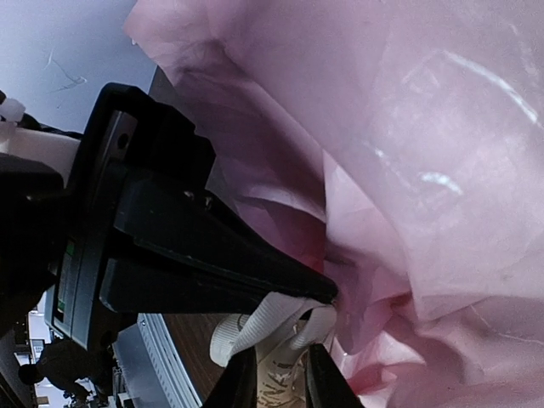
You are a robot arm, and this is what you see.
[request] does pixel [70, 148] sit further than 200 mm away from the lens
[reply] No.
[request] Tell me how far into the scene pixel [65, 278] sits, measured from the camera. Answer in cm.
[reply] 8.2 cm.
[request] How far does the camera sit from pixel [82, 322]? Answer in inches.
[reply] 3.1 in.
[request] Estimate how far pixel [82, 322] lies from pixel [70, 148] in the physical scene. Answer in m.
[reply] 0.071 m.
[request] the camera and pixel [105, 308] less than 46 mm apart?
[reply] No.
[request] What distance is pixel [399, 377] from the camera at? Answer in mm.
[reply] 87 mm.
